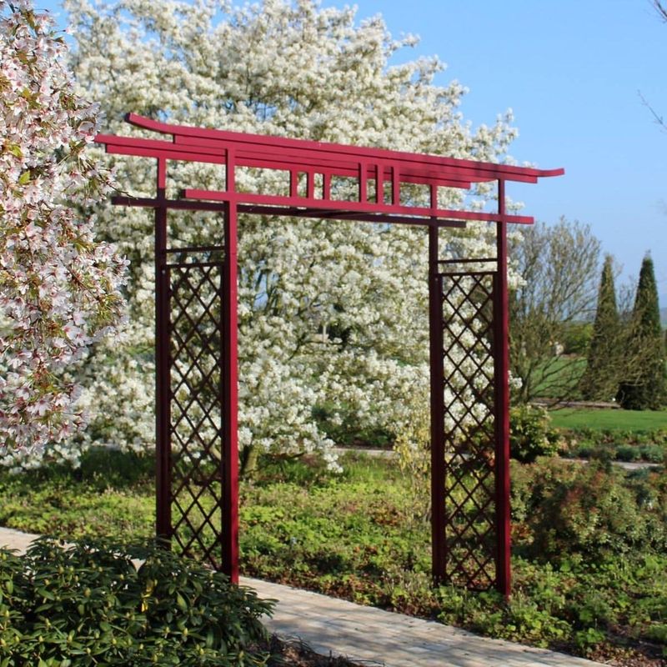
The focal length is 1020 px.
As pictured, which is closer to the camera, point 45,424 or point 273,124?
point 45,424

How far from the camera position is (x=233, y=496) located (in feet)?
17.1

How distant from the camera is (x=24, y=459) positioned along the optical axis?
10703 millimetres

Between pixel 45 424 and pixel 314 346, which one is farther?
pixel 314 346

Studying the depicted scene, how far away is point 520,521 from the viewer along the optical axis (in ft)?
27.2

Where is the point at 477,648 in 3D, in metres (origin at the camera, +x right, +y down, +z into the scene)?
(0.78, 1.71, 5.51)

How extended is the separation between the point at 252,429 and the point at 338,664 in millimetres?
5322

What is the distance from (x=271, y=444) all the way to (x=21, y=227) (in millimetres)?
5721

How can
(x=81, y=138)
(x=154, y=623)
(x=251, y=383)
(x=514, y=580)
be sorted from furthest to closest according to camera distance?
(x=251, y=383), (x=514, y=580), (x=81, y=138), (x=154, y=623)

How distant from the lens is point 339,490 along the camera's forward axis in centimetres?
1042

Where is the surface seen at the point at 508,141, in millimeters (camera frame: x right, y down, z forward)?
(2105, -2316, 12234)

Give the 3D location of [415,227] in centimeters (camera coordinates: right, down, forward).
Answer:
(87, -113, 1077)

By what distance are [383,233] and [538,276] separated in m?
5.67

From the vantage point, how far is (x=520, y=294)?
1549 centimetres

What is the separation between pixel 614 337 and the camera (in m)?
16.6

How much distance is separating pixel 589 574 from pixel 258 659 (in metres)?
3.00

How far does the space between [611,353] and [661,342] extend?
3530mm

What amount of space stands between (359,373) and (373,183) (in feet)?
7.15

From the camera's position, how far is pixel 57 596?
4348 millimetres

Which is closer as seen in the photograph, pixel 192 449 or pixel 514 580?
pixel 514 580

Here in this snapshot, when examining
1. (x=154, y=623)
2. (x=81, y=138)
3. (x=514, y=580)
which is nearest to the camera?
(x=154, y=623)

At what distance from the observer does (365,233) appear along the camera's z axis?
10297 mm

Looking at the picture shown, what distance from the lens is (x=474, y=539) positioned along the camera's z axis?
310 inches
